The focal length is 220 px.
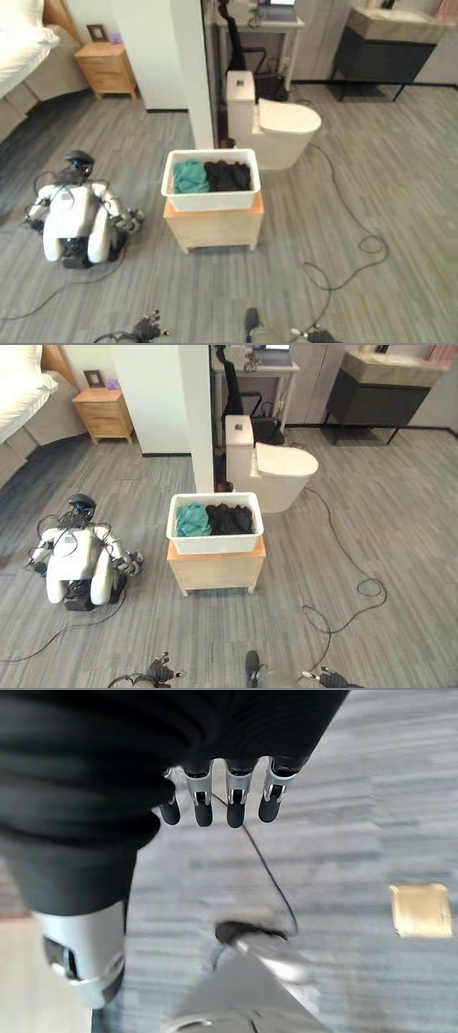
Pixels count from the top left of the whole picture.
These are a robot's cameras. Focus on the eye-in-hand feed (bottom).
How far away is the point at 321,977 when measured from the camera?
1.803 ft

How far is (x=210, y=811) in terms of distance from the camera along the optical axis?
185 millimetres

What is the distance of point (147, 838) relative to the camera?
6.3cm

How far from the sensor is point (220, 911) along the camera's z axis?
0.62 metres

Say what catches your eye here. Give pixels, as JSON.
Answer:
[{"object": "brass floor plate", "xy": [420, 911]}]

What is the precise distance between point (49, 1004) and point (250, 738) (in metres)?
0.57

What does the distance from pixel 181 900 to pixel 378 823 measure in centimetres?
54.6

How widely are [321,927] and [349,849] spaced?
0.21 m

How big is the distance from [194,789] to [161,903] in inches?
21.48

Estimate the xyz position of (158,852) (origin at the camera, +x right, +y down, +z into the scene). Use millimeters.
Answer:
(-180, -60, 676)

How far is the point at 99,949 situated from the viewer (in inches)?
2.74

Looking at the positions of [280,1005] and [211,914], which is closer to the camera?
[280,1005]

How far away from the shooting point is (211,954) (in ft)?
1.99

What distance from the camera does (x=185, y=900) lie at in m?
0.64

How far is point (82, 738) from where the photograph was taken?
0.127 feet

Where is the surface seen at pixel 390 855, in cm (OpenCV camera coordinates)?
(41.8, -4.1, 54.8)

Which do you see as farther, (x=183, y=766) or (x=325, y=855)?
(x=325, y=855)
